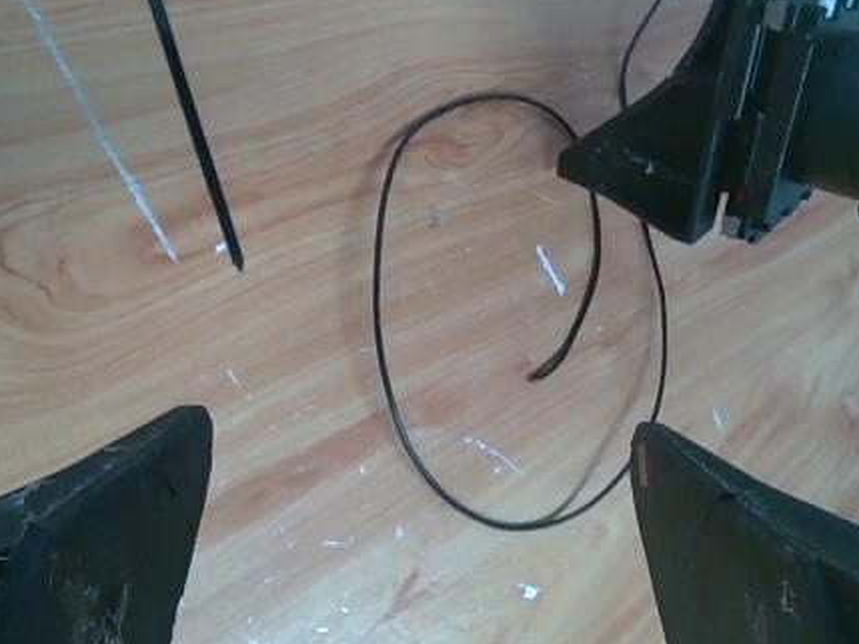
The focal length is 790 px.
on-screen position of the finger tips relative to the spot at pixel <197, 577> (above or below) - above
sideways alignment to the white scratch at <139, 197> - left: 9.5 cm
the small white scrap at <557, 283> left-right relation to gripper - right
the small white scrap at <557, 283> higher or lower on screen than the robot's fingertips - higher
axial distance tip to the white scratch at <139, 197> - 11.8 cm
